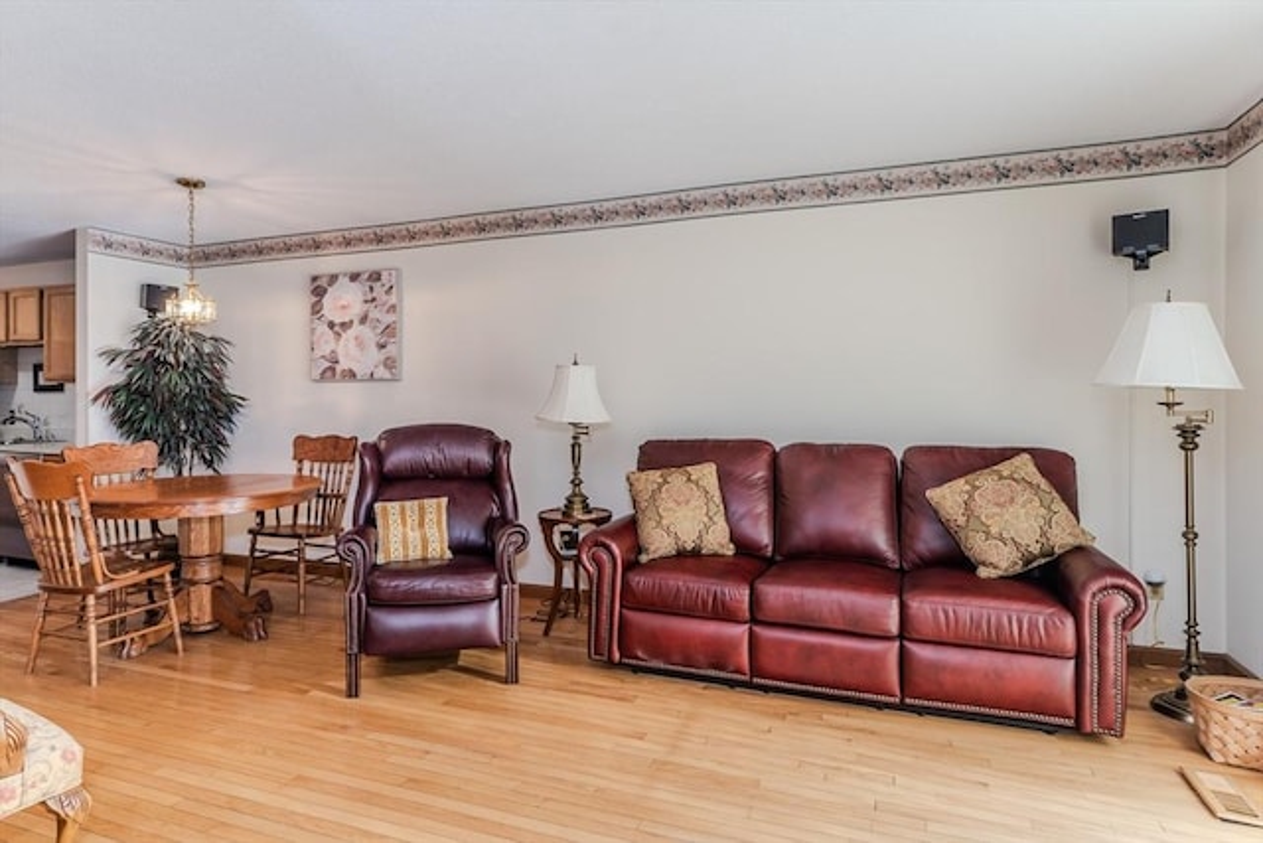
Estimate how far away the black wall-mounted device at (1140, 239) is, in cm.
325.0
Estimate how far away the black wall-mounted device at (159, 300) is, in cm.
512.9
